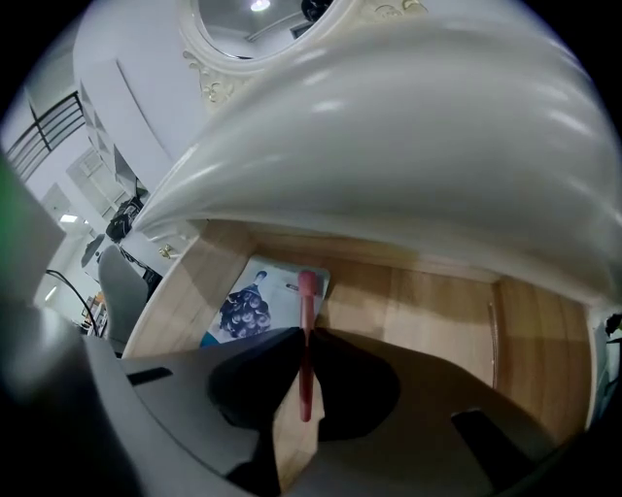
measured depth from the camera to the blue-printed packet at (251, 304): 14.8 cm
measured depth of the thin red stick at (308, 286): 12.3 cm
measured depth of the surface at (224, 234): 15.5 cm
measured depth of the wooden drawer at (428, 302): 10.1 cm
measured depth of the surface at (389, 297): 11.5 cm
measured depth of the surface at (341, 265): 14.5 cm
